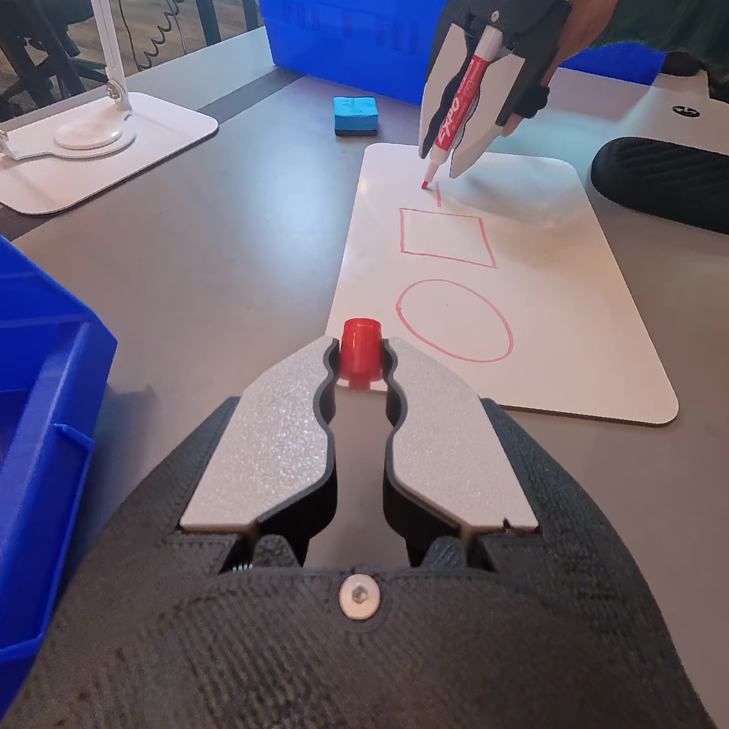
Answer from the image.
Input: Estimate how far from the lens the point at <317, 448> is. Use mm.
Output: 79 mm
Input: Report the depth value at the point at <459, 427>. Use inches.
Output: 3.4 in
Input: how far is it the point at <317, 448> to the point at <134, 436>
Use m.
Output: 0.165 m
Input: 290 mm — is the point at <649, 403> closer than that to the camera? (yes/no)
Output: Yes
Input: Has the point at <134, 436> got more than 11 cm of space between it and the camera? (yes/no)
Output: Yes
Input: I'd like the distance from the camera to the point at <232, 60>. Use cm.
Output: 51.4 cm
